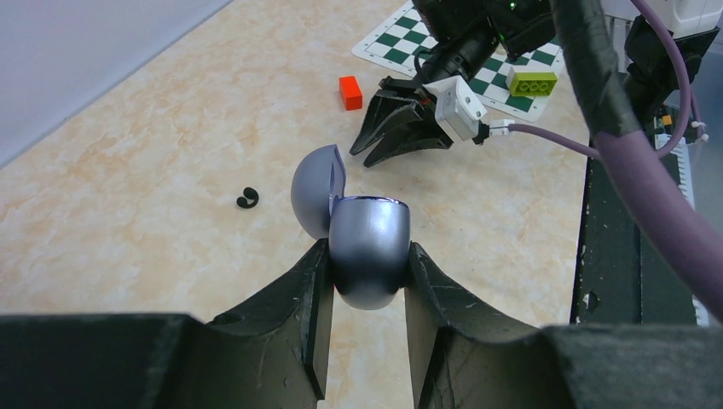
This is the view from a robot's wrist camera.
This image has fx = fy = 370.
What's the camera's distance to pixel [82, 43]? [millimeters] Close to 541 mm.
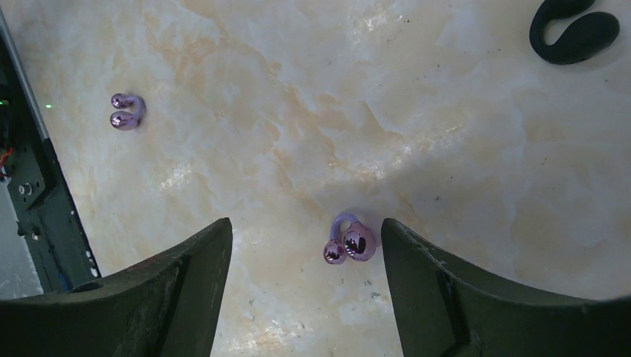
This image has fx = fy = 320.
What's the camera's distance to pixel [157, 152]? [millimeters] Close to 242 mm.
